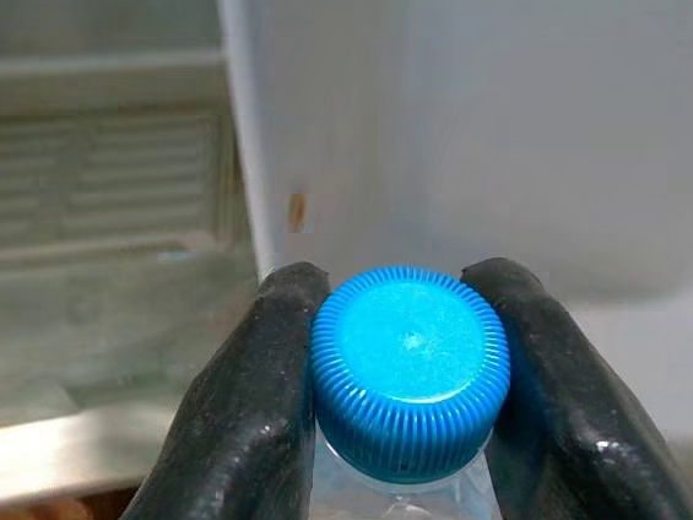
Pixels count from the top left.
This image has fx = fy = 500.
In this image, the depth of point x=44, y=223 is roughly 17.1 inches.
The camera depth at point x=106, y=467 is 21.2 inches.
Between point x=580, y=348 and point x=112, y=142, the greater distance from the camera belongs to point x=112, y=142.
The estimated depth of point x=217, y=229 from the camera is 17.4 inches.
From the viewpoint of this photo, point x=90, y=239 is 16.7 inches away.
A straight line from point x=580, y=348 to point x=217, y=229 would be 15.9 inches long.
The estimated depth of point x=526, y=467 from the camera is 2.7 inches.
